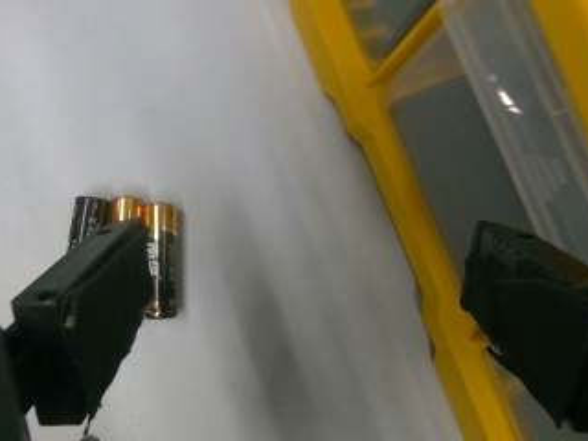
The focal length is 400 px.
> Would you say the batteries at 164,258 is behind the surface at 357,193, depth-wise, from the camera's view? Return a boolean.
False
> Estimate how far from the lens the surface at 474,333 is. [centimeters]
Roughly 17.9 cm
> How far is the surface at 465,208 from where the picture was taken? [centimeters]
Roughly 15.6 cm
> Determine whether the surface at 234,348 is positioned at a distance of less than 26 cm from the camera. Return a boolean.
True
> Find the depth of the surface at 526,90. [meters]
Roughly 0.106 m
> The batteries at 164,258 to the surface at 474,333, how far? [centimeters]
Roughly 13.9 cm
